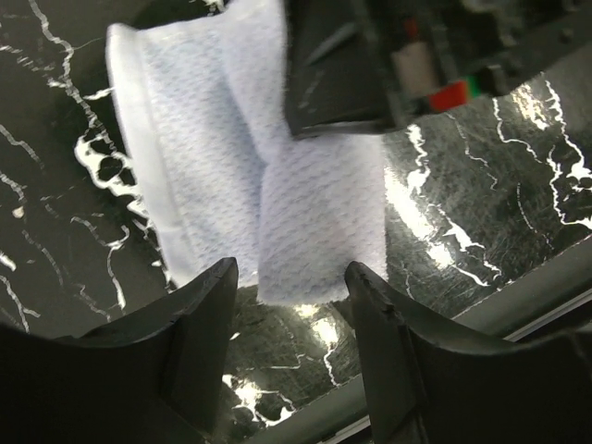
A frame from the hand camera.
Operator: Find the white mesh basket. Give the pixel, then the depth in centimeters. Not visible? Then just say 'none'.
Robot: none
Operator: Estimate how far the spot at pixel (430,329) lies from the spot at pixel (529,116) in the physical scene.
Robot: 14.8 centimeters
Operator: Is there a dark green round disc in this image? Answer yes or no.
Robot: No
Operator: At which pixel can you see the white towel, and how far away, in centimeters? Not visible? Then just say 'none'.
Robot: (250,176), 17.6 centimeters
